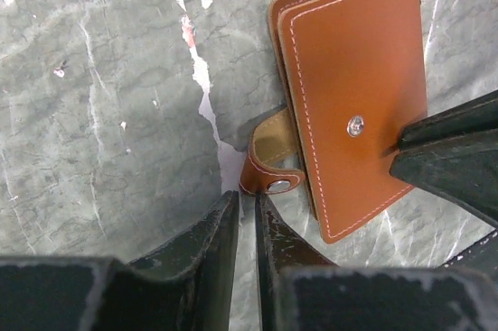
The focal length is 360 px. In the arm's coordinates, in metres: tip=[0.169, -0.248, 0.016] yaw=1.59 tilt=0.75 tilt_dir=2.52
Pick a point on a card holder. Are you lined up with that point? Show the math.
Card holder: pixel (346, 35)
Spot straight below the gripper: (253, 194)
Gap right in the image ≈ 0.027 m
Gap up in the image ≈ 0.066 m
Image right, in the arm's axes = (cos(yaw), sin(yaw)) = (cos(1.59), sin(1.59)) = (-0.019, 1.000)
Image up, in the arm's axes = (-sin(yaw), cos(yaw)) = (-1.000, -0.019)
Move = gap right × image right + gap up × image up = 0.027 × (-0.019, 1.000) + 0.066 × (-1.000, -0.019) = (-0.067, 0.026) m
Goal = tip + move = (0.169, -0.248) + (-0.067, 0.026) = (0.102, -0.222) m
Distance to move = √((-0.067)² + 0.026²) = 0.072 m
Lined up (within 0.02 m)? 0.072 ≥ 0.02, so no
